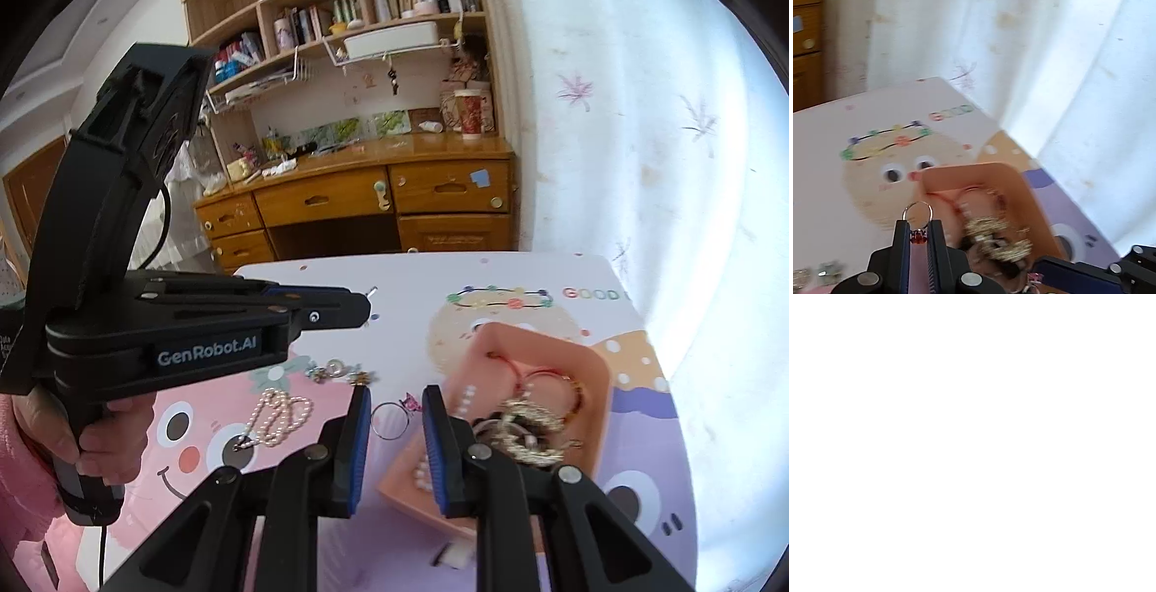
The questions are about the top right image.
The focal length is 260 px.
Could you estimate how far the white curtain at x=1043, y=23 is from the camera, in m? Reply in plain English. The z-distance from the camera to the white curtain at x=1043, y=23 is 0.35m.
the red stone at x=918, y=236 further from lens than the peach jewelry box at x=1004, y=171 no
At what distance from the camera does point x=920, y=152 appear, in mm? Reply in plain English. The depth of point x=920, y=152 is 342mm.
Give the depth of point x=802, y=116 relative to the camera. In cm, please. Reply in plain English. Looking through the camera, point x=802, y=116 is about 31cm away.
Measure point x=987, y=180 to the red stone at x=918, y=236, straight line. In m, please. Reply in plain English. From point x=987, y=180 to the red stone at x=918, y=236 it is 0.20m.
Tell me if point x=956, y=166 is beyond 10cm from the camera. yes
